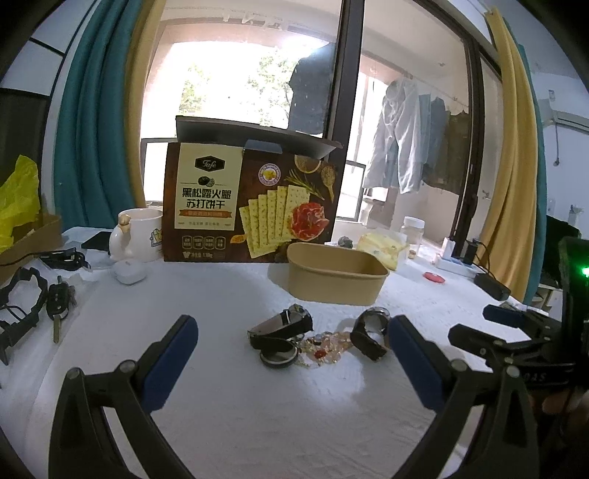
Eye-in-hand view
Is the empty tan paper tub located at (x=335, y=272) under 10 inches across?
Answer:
yes
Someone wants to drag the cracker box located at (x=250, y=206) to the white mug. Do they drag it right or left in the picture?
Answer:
left
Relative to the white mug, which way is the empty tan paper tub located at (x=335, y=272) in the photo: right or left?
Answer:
right
